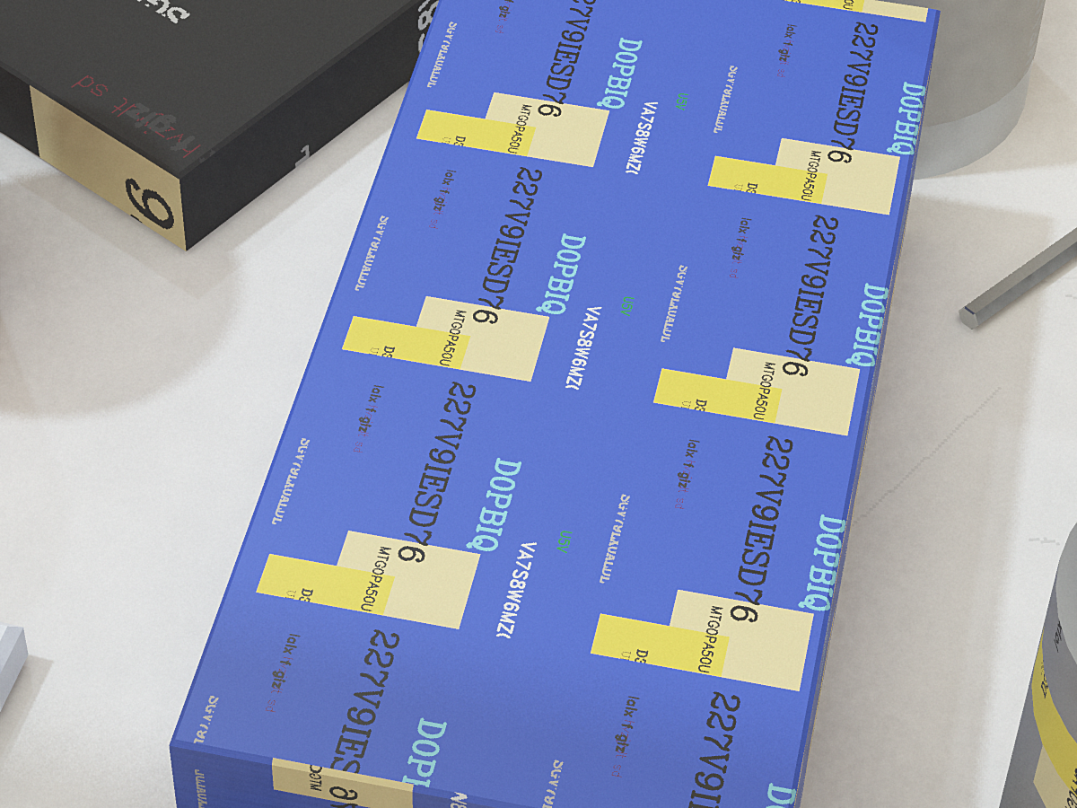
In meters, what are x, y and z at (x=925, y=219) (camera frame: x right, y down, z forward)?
(0.080, -0.038, 0.606)

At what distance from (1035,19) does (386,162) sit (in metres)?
0.154

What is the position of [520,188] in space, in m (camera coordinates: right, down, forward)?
(-0.003, -0.039, 0.524)

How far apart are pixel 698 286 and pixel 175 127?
0.133 m

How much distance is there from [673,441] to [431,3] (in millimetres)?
170

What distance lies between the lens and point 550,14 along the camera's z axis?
55.6 cm

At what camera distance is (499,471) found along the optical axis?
1.571 ft

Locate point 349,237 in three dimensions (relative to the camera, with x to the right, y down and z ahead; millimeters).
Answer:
(-39, -34, 599)

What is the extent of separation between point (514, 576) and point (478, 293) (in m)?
0.063

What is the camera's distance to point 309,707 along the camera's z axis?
1.465ft

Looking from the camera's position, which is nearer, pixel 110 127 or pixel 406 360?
pixel 406 360

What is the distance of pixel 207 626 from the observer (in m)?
0.531

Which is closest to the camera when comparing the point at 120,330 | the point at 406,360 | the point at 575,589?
the point at 575,589

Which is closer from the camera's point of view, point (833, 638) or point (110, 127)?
point (833, 638)

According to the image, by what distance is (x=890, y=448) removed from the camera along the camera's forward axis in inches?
22.18

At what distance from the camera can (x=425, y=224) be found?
0.517 m

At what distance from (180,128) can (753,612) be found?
0.187 meters

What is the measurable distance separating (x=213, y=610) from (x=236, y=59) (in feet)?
0.420

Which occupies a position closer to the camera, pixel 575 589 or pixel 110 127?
pixel 575 589

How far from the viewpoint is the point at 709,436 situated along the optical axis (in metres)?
0.485

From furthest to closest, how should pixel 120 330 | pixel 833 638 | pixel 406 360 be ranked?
pixel 120 330, pixel 833 638, pixel 406 360

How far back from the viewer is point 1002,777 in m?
0.513

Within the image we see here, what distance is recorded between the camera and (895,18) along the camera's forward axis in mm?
557
